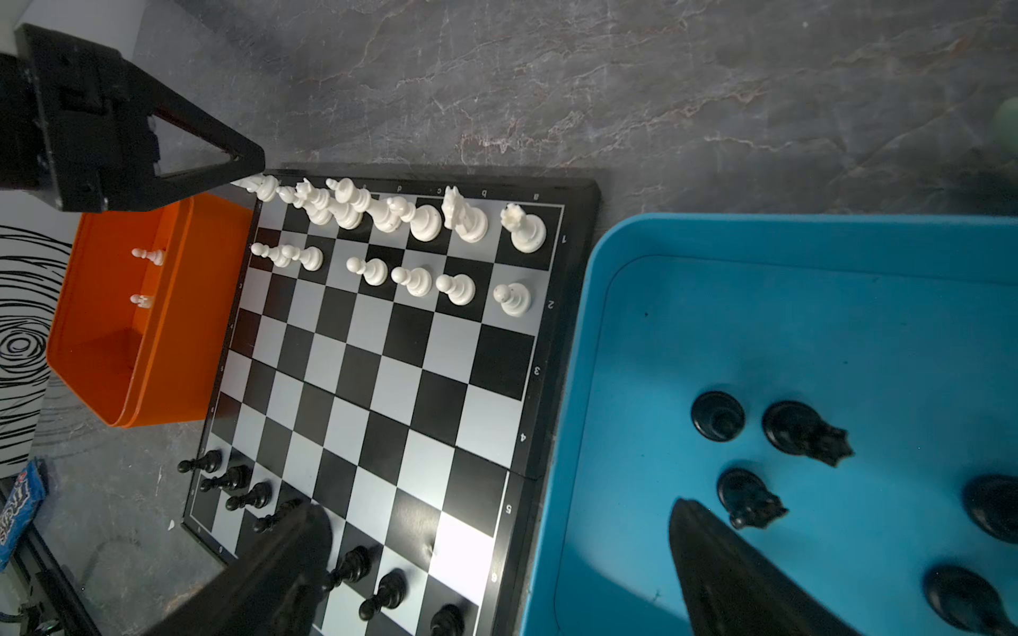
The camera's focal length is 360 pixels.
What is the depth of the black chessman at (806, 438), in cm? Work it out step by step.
True size: about 1.4 cm
Opposite edges: (795, 455), (820, 417)
Apparent size = sqrt((820 - 795)^2 + (455 - 417)^2) = 45 px
Depth = focal length * true size / apparent size = 360 * 1.4 / 45 = 11.2 cm
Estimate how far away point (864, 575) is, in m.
0.129
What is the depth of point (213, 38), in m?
0.395
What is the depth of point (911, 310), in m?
0.132
